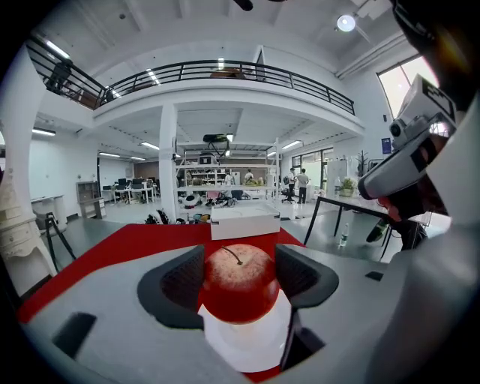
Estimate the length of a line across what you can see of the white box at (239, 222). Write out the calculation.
Real size ≈ 24.0 cm
Edge pixels: (210, 225), (280, 218)
Size in pixels = √((280 − 210)² + (225 − 218)²) = 70 px
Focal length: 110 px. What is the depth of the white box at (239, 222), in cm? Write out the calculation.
Depth = focal length × real size ÷ size in pixels = 110 × 24.0 ÷ 70 = 37.7 cm
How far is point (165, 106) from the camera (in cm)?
160.8
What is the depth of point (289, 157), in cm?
550.4
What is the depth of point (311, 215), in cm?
293.6
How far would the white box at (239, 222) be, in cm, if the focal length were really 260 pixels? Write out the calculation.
Depth = focal length × real size ÷ size in pixels = 260 × 24.0 ÷ 70 = 89.1 cm
